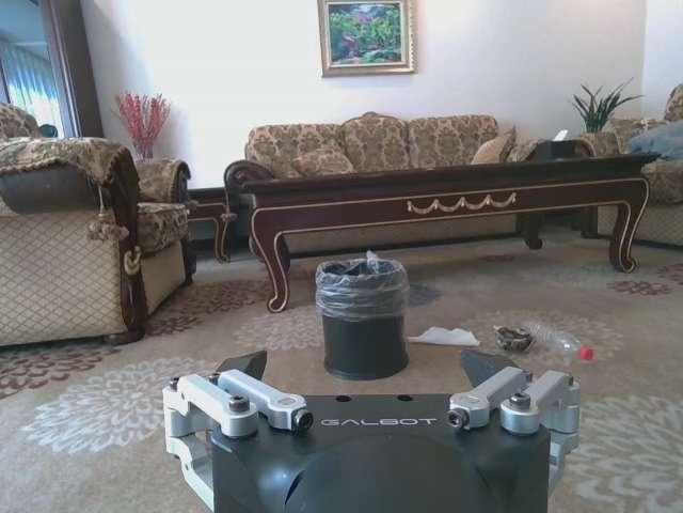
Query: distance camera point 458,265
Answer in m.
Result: 2.23 metres
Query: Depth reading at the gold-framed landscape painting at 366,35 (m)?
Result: 3.46 metres
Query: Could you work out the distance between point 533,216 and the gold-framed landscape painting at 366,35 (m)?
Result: 2.10 metres
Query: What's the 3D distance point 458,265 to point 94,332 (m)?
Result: 1.68 metres
